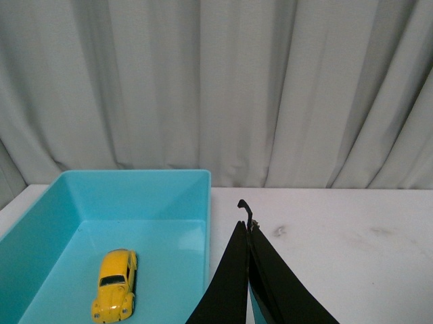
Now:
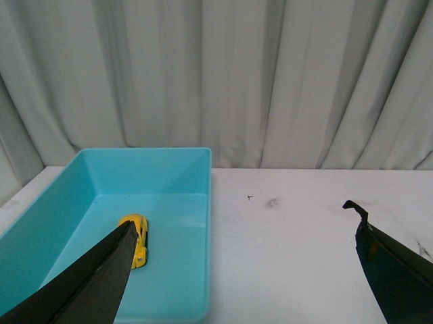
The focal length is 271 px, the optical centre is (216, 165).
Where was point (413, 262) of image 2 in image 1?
on the gripper
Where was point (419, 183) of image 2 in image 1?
out of view
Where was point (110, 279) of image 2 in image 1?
on the gripper
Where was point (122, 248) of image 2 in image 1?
on the gripper
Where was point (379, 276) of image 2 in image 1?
on the gripper
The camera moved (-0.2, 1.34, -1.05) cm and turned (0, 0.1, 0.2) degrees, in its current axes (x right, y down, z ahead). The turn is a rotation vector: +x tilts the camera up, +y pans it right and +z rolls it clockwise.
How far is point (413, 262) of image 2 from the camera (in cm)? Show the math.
Match in image 1: it moves with the camera, so can't triangulate
Depth ≈ 7.6 cm
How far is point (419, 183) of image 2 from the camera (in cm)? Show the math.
Match in image 1: out of view, so can't triangulate
Depth ≈ 58.7 cm
